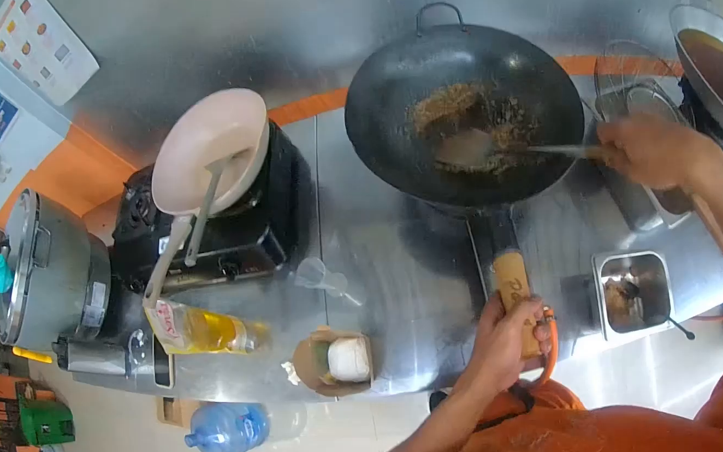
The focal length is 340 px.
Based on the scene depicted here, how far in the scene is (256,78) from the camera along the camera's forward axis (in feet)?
2.778

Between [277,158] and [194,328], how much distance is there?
397 mm

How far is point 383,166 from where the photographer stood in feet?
1.663

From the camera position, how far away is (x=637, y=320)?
0.478m

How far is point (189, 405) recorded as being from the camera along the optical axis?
1.301 meters

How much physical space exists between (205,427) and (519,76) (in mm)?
1659

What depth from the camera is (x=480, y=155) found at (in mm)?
547

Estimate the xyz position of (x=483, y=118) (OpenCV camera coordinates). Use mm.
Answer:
(226, -209, 587)

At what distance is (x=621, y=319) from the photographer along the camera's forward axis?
49.0cm

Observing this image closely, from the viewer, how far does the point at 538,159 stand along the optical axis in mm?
505

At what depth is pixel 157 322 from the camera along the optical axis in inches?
19.32

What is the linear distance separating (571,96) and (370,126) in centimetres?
35.5

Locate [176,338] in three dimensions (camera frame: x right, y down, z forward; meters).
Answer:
(-0.338, 0.192, 0.509)

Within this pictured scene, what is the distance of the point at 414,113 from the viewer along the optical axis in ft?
1.994

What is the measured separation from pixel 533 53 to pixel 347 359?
666 mm

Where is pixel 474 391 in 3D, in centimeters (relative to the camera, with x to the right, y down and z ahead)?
(11.0, 16.9, 29.7)
